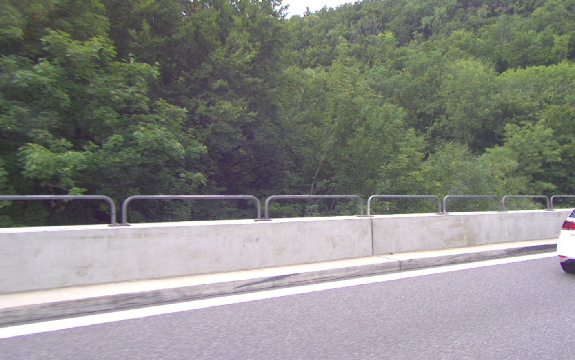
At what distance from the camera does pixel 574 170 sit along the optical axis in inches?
1857

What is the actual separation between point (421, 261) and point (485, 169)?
10493 millimetres

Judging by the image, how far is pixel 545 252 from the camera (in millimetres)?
6239

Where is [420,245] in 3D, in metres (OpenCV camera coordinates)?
(2.78, 1.32, 8.75)

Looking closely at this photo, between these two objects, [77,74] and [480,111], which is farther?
[480,111]

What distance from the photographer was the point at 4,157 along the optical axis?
708 centimetres

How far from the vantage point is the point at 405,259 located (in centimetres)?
755

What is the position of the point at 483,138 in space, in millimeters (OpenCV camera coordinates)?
(26509, -5450, 57479)

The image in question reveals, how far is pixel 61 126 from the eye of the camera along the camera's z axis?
8.45 metres

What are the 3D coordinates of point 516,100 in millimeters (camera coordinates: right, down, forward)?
(29616, -9942, 55527)

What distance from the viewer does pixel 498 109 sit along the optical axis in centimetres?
5618

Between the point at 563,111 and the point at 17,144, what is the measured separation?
54040 millimetres

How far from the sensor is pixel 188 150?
402 inches

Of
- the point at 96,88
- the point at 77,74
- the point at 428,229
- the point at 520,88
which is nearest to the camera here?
the point at 96,88

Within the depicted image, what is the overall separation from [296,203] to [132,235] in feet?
29.2

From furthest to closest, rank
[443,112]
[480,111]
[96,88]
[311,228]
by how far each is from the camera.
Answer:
[443,112], [480,111], [96,88], [311,228]

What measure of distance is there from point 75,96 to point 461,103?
5192 cm

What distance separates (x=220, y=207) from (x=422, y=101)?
53398 millimetres

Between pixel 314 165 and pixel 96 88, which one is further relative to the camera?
pixel 314 165

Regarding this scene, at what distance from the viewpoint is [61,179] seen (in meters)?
7.63

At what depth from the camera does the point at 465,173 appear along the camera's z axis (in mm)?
16311

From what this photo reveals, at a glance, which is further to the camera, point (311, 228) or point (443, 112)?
point (443, 112)

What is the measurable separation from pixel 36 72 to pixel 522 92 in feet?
215
